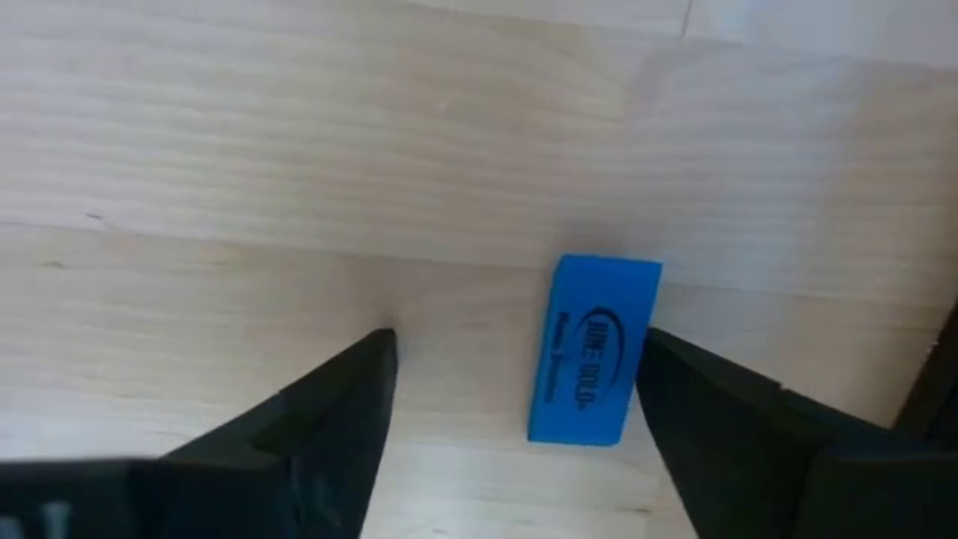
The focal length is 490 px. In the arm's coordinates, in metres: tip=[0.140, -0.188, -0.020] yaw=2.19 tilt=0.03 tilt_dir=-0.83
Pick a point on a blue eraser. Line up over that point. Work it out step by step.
Blue eraser: at (603, 286)
Going straight down, the gripper lands at: (526, 350)
Offset right in the picture ~ 0.013 m
Offset up in the picture ~ 0.020 m
Picture right, in the arm's axes = (cos(yaw), sin(yaw)) = (cos(2.19), sin(2.19)) = (-0.580, 0.814)
Picture up, in the arm's axes = (-sin(yaw), cos(yaw)) = (-0.814, -0.580)
Move = offset right * picture right + offset up * picture up = 0.013 * (-0.580, 0.814) + 0.020 * (-0.814, -0.580) = (-0.024, -0.001) m
Target = tip + move = (0.140, -0.188) + (-0.024, -0.001) = (0.116, -0.189) m
Length of the move = sqrt((-0.024)**2 + (-0.001)**2) = 0.024 m
Already lined up (within 0.02 m)? 0.024 >= 0.02, so no
